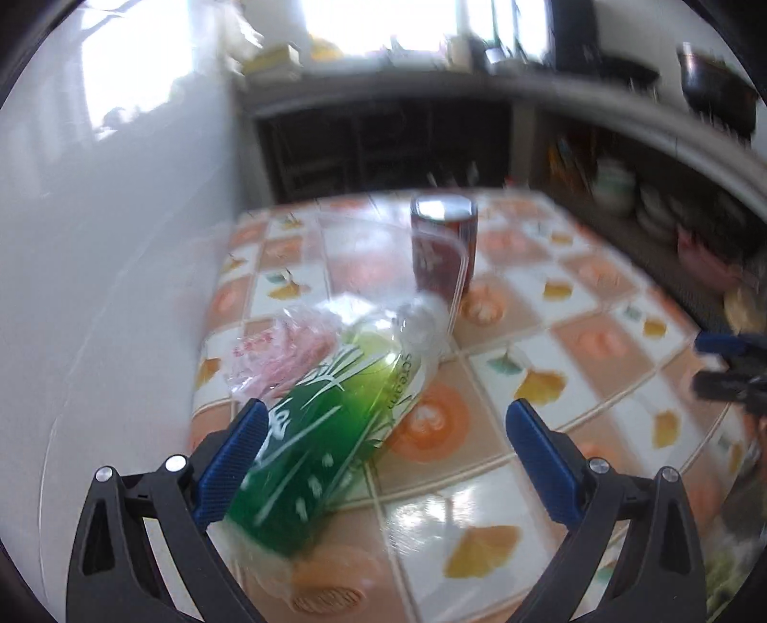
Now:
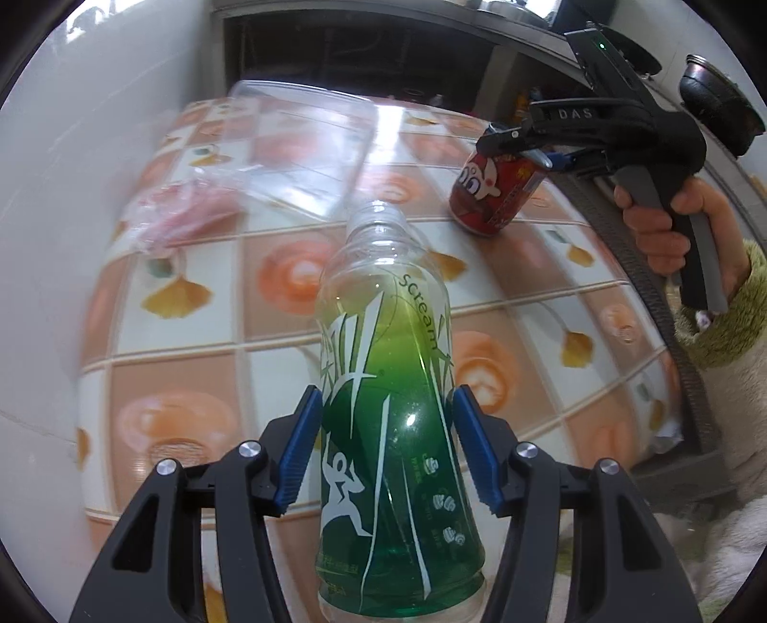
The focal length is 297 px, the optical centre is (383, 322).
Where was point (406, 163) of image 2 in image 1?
[484, 272]
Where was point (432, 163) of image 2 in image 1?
[506, 266]
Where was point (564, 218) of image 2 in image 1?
[632, 290]
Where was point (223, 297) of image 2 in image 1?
hidden
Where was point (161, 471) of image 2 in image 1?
on the gripper
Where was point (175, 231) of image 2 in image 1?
[278, 382]
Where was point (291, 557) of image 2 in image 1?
out of view
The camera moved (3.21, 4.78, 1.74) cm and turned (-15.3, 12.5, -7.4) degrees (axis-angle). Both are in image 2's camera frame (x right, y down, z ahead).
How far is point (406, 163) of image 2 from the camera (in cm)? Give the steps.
Match in image 1: (484, 272)
Lens distortion: too large to triangulate
Depth by eye ~ 30.3 cm
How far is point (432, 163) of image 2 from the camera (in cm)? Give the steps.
Match in image 1: (506, 266)
Lens distortion: too large to triangulate
Depth by eye ~ 31.4 cm
